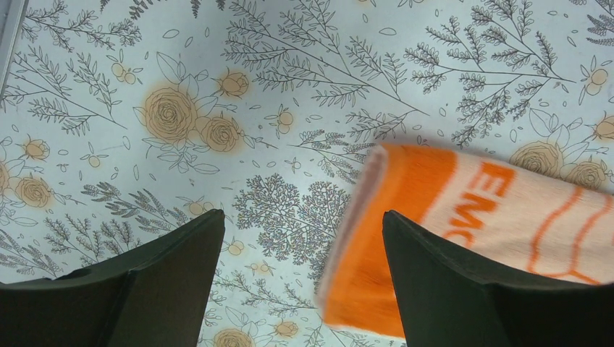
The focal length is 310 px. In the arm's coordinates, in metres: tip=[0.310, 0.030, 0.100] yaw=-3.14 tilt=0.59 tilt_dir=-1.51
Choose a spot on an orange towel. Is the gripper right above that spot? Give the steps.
Orange towel: at (531, 220)
Where the gripper would land: (309, 167)
Error right in the image ≈ 0.169 m
Error up in the image ≈ -0.035 m
Image right, in the arm's axes = (cos(yaw), sin(yaw)) = (cos(-3.14), sin(-3.14)) = (-1.000, -0.002)
Image up, in the arm's axes = (-sin(yaw), cos(yaw)) = (0.002, -1.000)
Move = error right · image right + error up · image up = 0.169 · (-1.000, -0.002) + (-0.035) · (0.002, -1.000) = (-0.169, 0.035) m
New position = tip + move = (0.310, 0.030) + (-0.169, 0.035) = (0.141, 0.065) m
Distance to move = √((-0.169)² + 0.035²) = 0.173 m
Lined up (within 0.02 m)? 0.173 ≥ 0.02, so no
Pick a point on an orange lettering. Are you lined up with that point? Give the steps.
Orange lettering: at (499, 173)
Where the gripper would land: (309, 167)
Error right in the image ≈ 0.138 m
Error up in the image ≈ 0.002 m
Image right, in the arm's axes = (cos(yaw), sin(yaw)) = (cos(-3.14), sin(-3.14)) = (-1.000, -0.002)
Image up, in the arm's axes = (-sin(yaw), cos(yaw)) = (0.002, -1.000)
Move = error right · image right + error up · image up = 0.138 · (-1.000, -0.002) + 0.002 · (0.002, -1.000) = (-0.138, -0.002) m
New position = tip + move = (0.310, 0.030) + (-0.138, -0.002) = (0.172, 0.028) m
Distance to move = √((-0.138)² + (-0.002)²) = 0.138 m
Lined up (within 0.02 m)? 0.138 ≥ 0.02, so no
